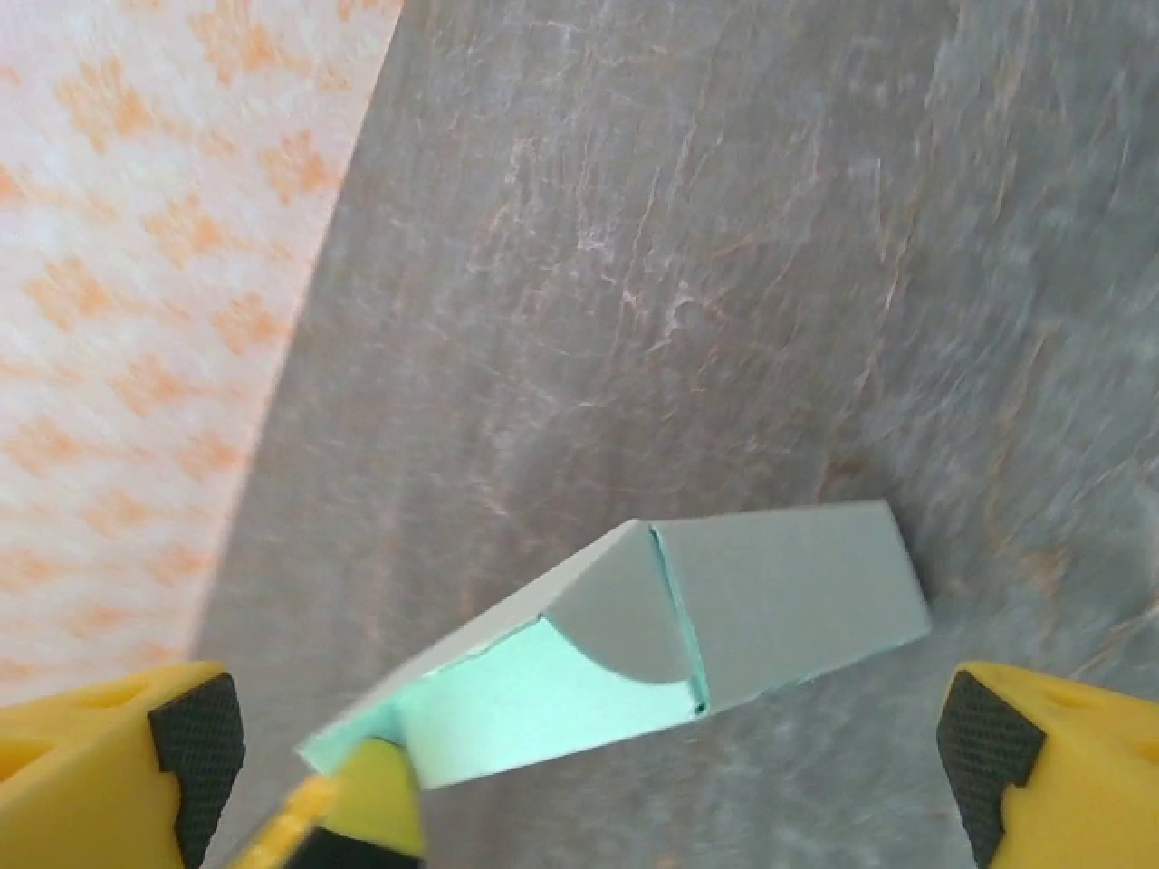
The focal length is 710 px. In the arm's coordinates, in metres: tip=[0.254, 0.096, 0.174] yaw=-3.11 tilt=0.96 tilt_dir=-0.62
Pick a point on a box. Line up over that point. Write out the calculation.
Box: pixel (781, 598)
Going straight down, the gripper lands at: (1019, 574)
Gap right in the image ≈ -0.030 m
Gap up in the image ≈ -0.002 m
Image right, in the arm's axes = (cos(yaw), sin(yaw)) = (cos(-3.11), sin(-3.11)) = (-1.000, -0.032)
Image up, in the arm's axes = (-sin(yaw), cos(yaw)) = (0.032, -1.000)
Move = gap right × image right + gap up × image up = -0.030 × (-1.000, -0.032) + (-0.002) × (0.032, -1.000) = (0.030, 0.003) m
Goal = tip + move = (0.254, 0.096) + (0.030, 0.003) = (0.284, 0.099) m
Distance to move = √(0.030² + 0.003²) = 0.030 m
Lined up before the move (within 0.02 m)? 0.030 ≥ 0.02, so no
